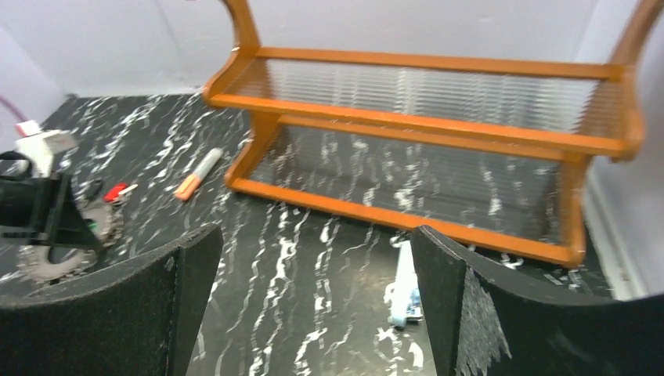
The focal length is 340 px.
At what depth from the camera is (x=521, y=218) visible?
452 mm

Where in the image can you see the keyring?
(47,262)

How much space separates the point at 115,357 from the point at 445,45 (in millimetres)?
683

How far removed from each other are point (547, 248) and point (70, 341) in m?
0.454

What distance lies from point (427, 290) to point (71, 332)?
0.346 ft

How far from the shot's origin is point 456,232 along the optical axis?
434 mm

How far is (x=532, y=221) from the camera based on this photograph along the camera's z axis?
447mm

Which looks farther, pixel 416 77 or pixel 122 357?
pixel 416 77

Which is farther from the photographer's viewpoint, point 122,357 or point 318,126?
point 318,126

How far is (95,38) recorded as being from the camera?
0.749 metres

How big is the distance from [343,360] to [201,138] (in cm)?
50.2

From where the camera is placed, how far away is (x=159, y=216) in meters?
0.558

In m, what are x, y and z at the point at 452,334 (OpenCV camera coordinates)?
(0.036, 0.043, 0.101)

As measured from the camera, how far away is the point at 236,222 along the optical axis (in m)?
0.524

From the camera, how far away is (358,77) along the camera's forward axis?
459 mm

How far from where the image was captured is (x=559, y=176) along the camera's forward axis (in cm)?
48.1

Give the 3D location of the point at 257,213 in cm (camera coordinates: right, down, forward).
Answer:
(-11.8, 3.4, 53.0)

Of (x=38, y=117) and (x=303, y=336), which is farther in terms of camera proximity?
(x=38, y=117)
